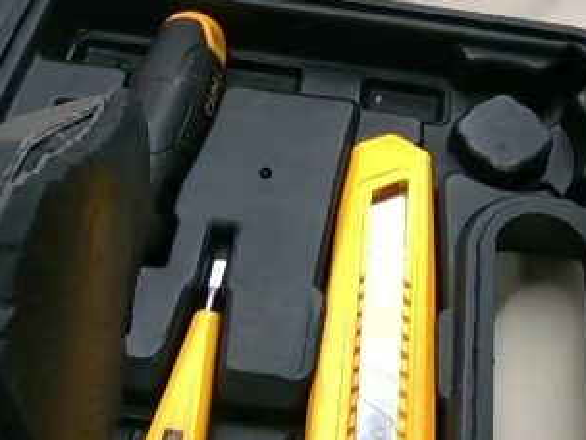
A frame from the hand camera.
camera range to the spot at pixel (490,313) (mm)	185
sensor-to-spot at pixel (500,280) distance (mm)	219
further back: the spot at pixel (457,255) or the spot at pixel (575,64)	spot at pixel (575,64)
point-to-point distance the spot at pixel (575,64)–the spot at pixel (490,313) (mm)	96
distance from camera to the spot at pixel (563,365) (mm)	205
